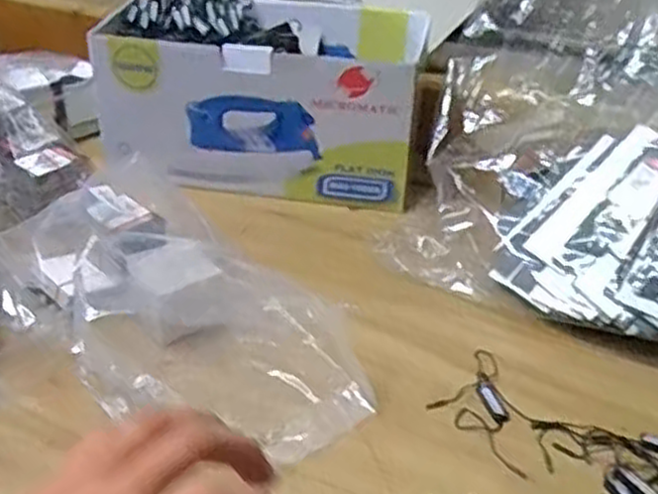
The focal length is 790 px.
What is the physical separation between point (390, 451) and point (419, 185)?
1.043 ft

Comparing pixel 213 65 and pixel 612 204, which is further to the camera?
pixel 213 65

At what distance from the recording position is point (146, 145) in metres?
0.69

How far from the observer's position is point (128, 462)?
0.27 m

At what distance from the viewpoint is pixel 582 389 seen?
53.0 cm

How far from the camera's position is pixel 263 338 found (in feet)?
1.68

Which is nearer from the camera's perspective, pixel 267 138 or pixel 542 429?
pixel 542 429

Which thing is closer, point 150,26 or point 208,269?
point 208,269

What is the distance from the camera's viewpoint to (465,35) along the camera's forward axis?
65.3cm

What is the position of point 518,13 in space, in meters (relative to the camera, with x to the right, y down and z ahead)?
(0.151, -0.186, 0.633)

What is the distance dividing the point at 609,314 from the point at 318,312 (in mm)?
194

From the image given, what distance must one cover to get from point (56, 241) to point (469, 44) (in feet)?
1.19

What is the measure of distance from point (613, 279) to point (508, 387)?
10.2 cm

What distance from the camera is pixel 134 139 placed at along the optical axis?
0.69 meters

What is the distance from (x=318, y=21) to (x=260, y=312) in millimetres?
332

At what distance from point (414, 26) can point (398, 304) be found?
0.27m

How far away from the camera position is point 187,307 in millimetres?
509

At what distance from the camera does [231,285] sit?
1.684 ft

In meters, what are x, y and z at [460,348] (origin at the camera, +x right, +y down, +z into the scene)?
(0.089, 0.069, 0.538)

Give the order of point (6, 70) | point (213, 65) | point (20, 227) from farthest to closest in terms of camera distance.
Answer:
point (6, 70), point (213, 65), point (20, 227)

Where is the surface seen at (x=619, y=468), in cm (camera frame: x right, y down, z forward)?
(16.1, 12.3, 44.5)

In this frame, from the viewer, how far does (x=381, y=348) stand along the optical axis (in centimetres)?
52.6

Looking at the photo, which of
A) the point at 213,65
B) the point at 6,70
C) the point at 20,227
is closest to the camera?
the point at 20,227
